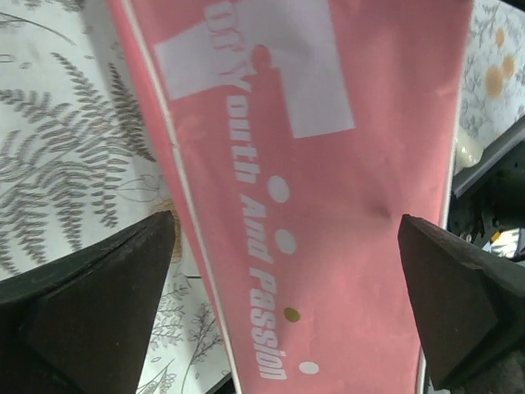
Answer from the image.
Distance between end-effector fingertips and the bag located at (x=294, y=47)? [cm] Round it.
Answer:
7 cm
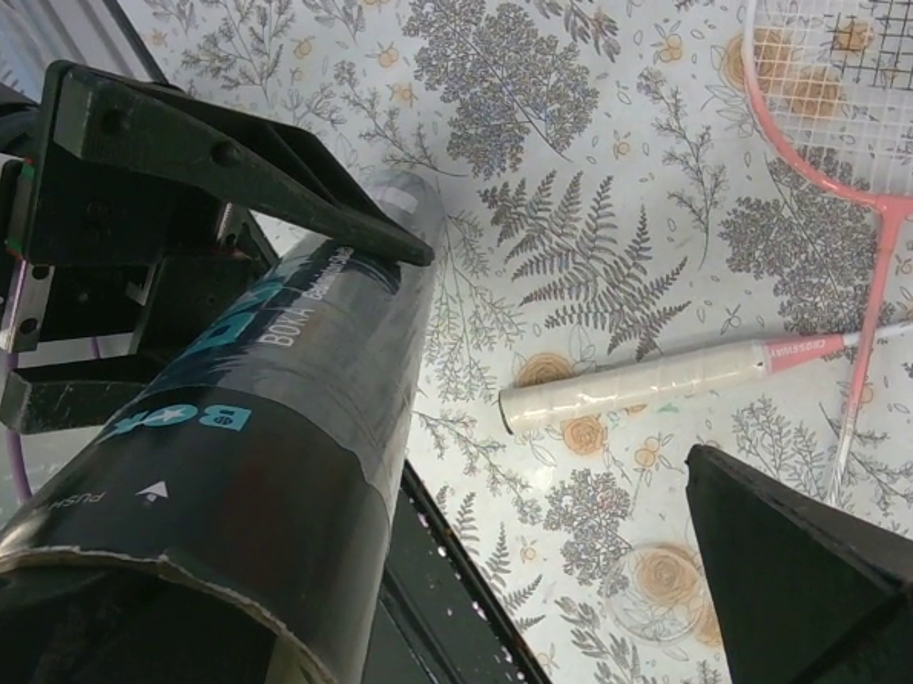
Distance between end-effector fingertips and the pale racket handle located at (x=708, y=368)? [cm] Round it.
Answer:
28 cm
